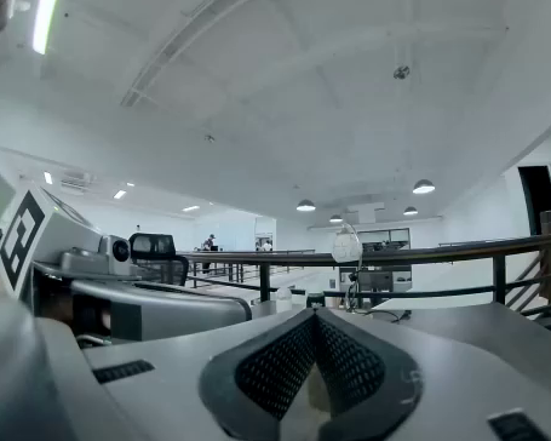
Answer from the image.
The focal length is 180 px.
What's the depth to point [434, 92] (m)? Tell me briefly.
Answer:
1.9 m or so.
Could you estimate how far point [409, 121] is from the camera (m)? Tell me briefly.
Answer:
The camera is 2.6 m from point [409, 121].
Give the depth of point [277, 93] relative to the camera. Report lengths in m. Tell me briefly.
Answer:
Close to 2.6 m.
